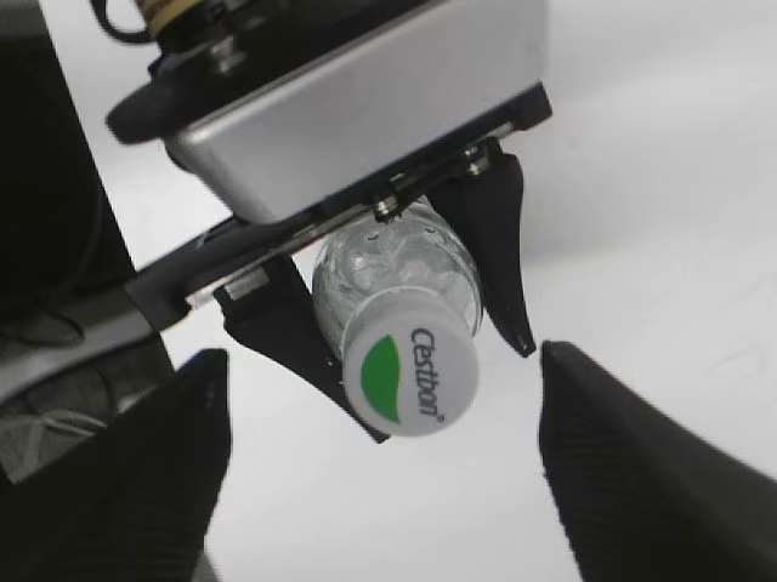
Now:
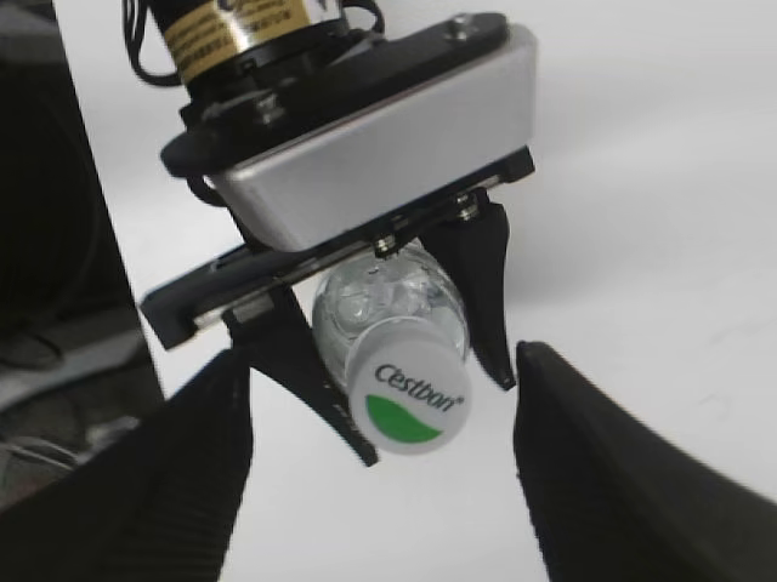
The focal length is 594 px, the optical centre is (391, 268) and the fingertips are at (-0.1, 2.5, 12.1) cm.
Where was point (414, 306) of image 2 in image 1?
[419, 272]
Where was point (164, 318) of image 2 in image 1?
[151, 299]
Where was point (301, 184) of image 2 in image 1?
[269, 144]
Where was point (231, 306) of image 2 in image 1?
[224, 281]
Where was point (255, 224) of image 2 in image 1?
[222, 194]
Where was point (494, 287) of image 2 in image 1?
[509, 248]
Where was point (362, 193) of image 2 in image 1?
[345, 153]
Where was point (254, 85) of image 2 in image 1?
[223, 32]
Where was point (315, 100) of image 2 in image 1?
[281, 38]
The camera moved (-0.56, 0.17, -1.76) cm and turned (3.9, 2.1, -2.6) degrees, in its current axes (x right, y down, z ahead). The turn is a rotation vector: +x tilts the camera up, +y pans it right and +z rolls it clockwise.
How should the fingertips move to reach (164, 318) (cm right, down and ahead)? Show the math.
Match in image 1: (151, 299)
Lens distortion: small
Corrected for the turn = (151, 299) rotated by (-3.9, -2.1, 2.6) degrees = (122, 329)
Parallax in x = 122 − 164 = -42 px
Pixels from centre = 122 − 391 = -269 px
Depth = (focal length × move right − pixels from centre × move ahead) / parallax = (594 × (-0.56) − (-269) × (-1.76)) / (-42) = (-332.64 − 473.44) / (-42) = -806.08 / (-42) = 19.2 cm
Right of the camera = (x − centre x) × depth / focal length = (164 − 391) × 19.2 / 594 = -7.3 cm
Down from the camera = (y − centre y) × depth / focal length = (318 − 268) × 19.2 / 594 = 1.6 cm
Offset = (right, down, depth) − fingertips = (-7.3, 1.6, 19.2) − (-0.1, 2.5, 12.1) = (-7.2, -0.9, 7.1) cm
Between the fingers? no
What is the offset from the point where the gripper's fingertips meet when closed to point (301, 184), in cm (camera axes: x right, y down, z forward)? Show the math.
Match in image 1: (269, 144)
Lens distortion: small
Corrected for the turn = (269, 144) rotated by (-3.9, -2.1, 2.6) degrees = (253, 179)
Parallax in x = 253 − 301 = -48 px
Pixels from centre = 253 − 391 = -138 px
Depth = (focal length × move right − pixels from centre × move ahead) / parallax = (594 × (-0.56) − (-138) × (-1.76)) / (-48) = (-332.64 − 242.88) / (-48) = -575.52 / (-48) = 12.0 cm
Right of the camera = (x − centre x) × depth / focal length = (301 − 391) × 12.0 / 594 = -1.8 cm
Down from the camera = (y − centre y) × depth / focal length = (184 − 268) × 12.0 / 594 = -1.7 cm
Offset = (right, down, depth) − fingertips = (-1.8, -1.7, 12.0) − (-0.1, 2.5, 12.1) = (-1.7, -4.2, -0.1) cm
Between the fingers? no
